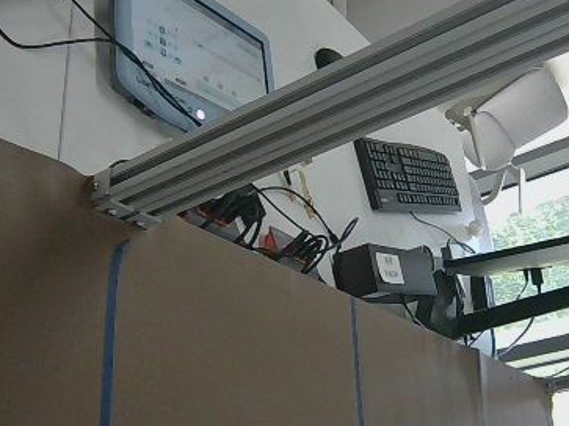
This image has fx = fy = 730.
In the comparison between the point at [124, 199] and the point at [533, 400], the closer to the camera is the point at [124, 199].
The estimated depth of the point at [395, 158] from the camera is 145.0 cm.
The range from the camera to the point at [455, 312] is 142.2 cm.
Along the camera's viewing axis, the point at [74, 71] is 83.9 cm out.
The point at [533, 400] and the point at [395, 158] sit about 56.9 cm from each other.
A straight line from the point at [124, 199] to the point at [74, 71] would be 26.2 cm long.
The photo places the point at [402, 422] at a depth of 97.9 cm.
